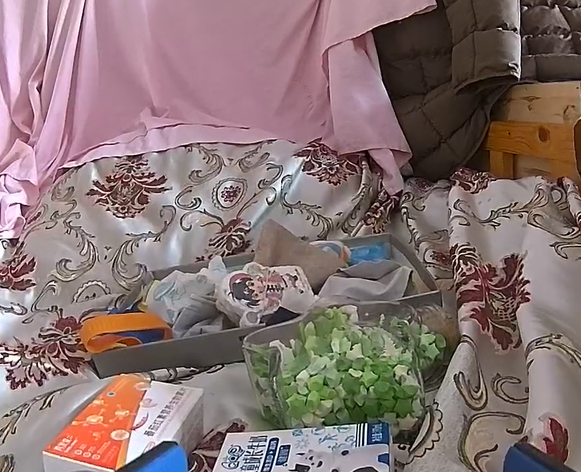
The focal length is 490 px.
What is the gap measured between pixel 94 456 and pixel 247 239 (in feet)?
1.623

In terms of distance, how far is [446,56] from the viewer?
0.862 meters

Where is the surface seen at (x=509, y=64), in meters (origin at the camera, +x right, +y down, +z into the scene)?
(0.335, -0.287, 0.704)

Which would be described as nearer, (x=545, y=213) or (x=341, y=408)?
(x=341, y=408)

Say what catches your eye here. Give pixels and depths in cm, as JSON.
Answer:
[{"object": "orange strap", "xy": [126, 328], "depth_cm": 45.6}, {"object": "milk carton", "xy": [306, 471], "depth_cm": 26.2}, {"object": "brown quilted jacket", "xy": [493, 11], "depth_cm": 72.1}, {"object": "pink sheet", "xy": [179, 31], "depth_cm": 113.2}, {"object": "orange-and-white box", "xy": [119, 421], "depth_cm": 31.0}]

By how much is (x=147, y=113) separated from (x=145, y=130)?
146 mm

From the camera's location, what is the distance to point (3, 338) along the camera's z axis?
52.0 centimetres

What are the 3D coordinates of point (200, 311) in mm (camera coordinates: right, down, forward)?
(-89, 72, 478)

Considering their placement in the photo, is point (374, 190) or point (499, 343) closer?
point (499, 343)

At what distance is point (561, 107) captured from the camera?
0.661m

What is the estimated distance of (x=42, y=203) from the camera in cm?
87.6

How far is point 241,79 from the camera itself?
45.83 inches

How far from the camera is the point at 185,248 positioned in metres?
0.736

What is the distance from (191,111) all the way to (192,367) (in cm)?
83.0

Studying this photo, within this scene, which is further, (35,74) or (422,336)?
(35,74)

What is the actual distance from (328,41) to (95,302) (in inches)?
26.45

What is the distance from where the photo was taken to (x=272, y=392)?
1.172ft

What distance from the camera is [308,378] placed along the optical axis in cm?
33.1
